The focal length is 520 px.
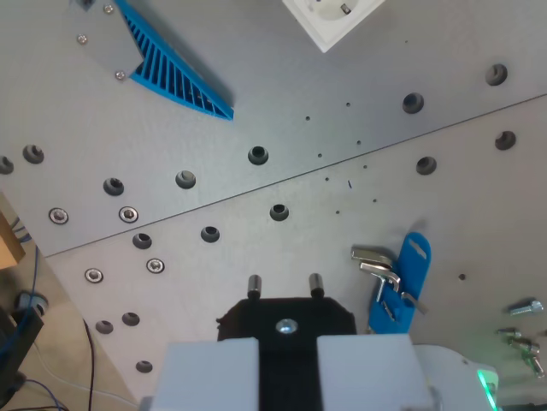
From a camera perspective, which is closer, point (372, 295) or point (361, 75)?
point (361, 75)

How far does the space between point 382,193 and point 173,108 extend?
0.203 metres

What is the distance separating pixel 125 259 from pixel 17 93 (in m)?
0.174

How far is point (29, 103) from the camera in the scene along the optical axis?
0.436 meters

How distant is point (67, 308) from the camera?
1.666 metres

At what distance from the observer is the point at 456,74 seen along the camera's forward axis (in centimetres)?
43.5

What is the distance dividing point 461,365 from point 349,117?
0.990 ft

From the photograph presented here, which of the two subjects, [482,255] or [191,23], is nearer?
[191,23]

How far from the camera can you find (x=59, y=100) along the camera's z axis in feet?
1.431

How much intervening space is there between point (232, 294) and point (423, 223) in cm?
20.2

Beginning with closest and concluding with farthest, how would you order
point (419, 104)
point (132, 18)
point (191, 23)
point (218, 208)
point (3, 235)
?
1. point (132, 18)
2. point (191, 23)
3. point (419, 104)
4. point (218, 208)
5. point (3, 235)

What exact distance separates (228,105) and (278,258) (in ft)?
0.528

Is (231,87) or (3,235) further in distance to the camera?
(3,235)

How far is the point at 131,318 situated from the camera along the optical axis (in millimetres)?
541

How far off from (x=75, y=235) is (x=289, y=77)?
24.8 cm

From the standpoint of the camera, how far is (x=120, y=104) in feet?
1.439

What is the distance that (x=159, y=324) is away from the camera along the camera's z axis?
54.4 centimetres

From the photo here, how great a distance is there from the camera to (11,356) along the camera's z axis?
1.454m

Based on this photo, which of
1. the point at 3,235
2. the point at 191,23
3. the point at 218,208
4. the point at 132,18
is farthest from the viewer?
the point at 3,235

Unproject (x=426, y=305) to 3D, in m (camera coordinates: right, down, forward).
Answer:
(0.158, 0.092, 0.540)

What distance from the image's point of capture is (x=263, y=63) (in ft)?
1.397

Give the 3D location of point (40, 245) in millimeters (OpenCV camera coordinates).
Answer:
(-223, 28, 499)

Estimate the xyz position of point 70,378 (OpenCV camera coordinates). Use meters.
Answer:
(-0.701, 0.555, 1.800)
